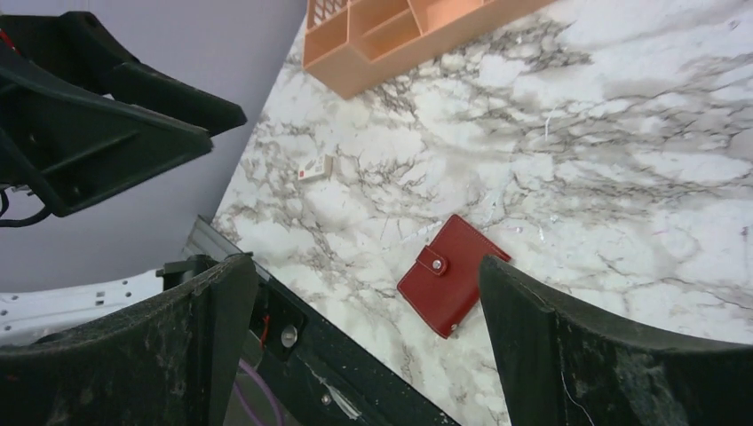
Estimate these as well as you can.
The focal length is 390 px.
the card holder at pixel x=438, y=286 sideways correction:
Right: 66mm.
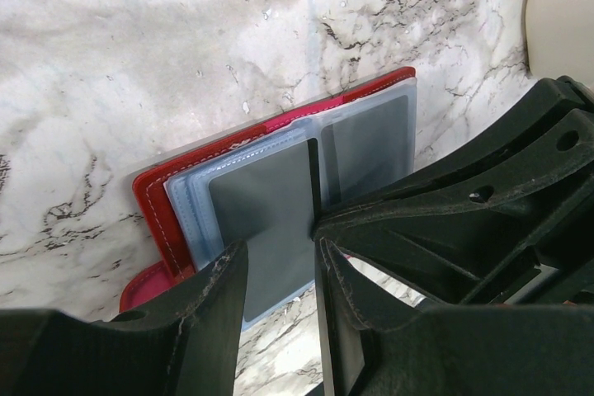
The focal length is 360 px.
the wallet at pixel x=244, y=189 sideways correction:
Left: 16mm.
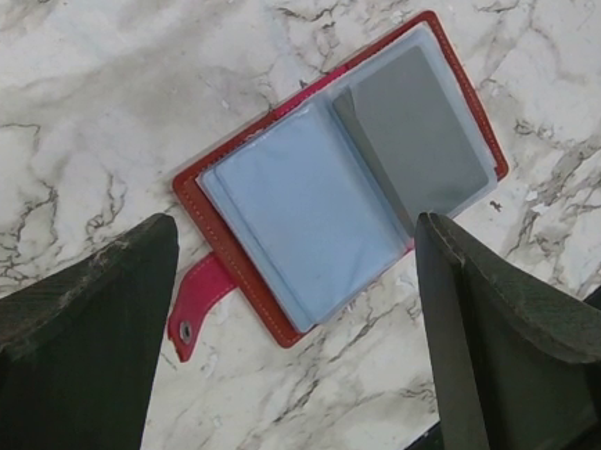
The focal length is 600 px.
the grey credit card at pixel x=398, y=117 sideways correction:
Right: 43mm.
